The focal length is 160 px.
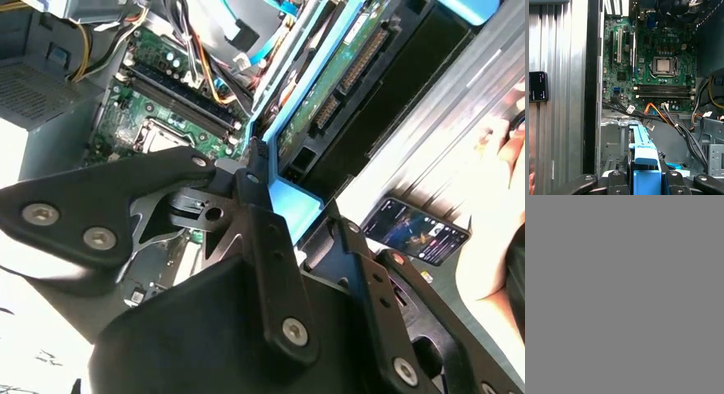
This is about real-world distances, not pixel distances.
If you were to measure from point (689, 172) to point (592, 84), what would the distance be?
325mm

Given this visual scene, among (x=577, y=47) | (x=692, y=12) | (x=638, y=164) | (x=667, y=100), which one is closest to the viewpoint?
(x=638, y=164)

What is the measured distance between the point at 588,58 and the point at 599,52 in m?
0.021

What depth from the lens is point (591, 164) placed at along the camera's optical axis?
0.261 meters

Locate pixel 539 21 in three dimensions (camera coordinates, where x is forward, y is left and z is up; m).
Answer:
(0.442, 0.236, 0.205)

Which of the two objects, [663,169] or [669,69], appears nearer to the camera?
[663,169]

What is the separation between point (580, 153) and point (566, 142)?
4.5 cm

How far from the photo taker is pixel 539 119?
436mm

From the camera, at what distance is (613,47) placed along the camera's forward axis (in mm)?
420

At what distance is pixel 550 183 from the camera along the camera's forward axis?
17.19 inches

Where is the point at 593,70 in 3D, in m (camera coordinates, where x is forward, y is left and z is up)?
(0.265, 0.054, 0.043)

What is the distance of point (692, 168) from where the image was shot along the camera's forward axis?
416mm

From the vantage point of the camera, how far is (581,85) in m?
0.437

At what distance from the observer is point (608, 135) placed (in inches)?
16.97

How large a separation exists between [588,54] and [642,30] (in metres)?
0.218

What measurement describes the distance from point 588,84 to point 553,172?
31.5cm

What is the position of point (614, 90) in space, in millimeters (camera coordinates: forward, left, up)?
(412, 30, 17)

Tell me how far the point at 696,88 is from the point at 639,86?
156mm

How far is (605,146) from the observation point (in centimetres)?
42.9

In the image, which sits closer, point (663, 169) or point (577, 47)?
point (663, 169)

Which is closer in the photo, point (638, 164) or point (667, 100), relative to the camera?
point (638, 164)

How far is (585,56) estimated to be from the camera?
264 mm

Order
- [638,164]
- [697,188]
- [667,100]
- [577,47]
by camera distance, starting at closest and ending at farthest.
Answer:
1. [697,188]
2. [638,164]
3. [667,100]
4. [577,47]
